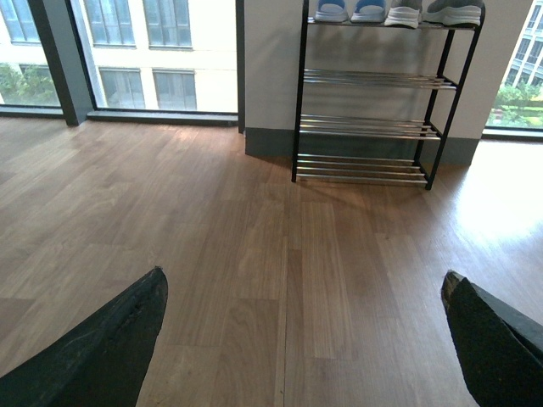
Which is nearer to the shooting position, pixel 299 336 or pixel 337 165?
pixel 299 336

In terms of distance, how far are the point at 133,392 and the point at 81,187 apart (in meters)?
1.25

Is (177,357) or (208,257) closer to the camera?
(177,357)

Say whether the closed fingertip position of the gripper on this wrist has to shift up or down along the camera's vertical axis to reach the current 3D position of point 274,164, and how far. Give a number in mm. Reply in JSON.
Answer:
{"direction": "up", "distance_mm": 192}

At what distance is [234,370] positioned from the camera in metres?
0.60

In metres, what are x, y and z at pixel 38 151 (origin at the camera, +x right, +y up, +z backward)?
(-0.985, 0.240, -1.420)

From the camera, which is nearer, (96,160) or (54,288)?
(54,288)

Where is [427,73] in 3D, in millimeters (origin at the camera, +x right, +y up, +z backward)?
(548, 472, -1178)

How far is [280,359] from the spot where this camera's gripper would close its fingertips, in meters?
0.58

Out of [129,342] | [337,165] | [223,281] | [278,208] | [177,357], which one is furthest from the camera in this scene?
[337,165]

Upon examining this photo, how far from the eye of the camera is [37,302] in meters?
0.72

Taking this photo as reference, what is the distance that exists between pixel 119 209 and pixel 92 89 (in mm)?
1032

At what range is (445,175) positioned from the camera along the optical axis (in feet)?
4.06

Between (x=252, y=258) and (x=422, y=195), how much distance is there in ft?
2.09

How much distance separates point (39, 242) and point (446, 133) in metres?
1.30

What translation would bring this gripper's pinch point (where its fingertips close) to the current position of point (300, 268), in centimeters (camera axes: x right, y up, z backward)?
(6.3, -12.6, -72.4)

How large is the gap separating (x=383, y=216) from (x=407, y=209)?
0.10 meters

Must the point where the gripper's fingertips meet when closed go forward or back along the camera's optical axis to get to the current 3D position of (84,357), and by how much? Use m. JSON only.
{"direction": "back", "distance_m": 0.037}

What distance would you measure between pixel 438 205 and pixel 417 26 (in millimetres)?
532

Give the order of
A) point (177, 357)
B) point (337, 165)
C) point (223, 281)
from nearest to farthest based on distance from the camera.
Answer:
point (177, 357) < point (223, 281) < point (337, 165)

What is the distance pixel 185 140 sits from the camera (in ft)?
5.04

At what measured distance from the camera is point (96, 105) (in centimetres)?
178.9

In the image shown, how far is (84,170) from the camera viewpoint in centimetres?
127.2

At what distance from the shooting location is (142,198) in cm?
110.3

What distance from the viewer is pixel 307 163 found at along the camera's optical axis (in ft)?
4.34

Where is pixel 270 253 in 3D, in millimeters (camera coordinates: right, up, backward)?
(-2, -116, -870)

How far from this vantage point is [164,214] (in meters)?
1.02
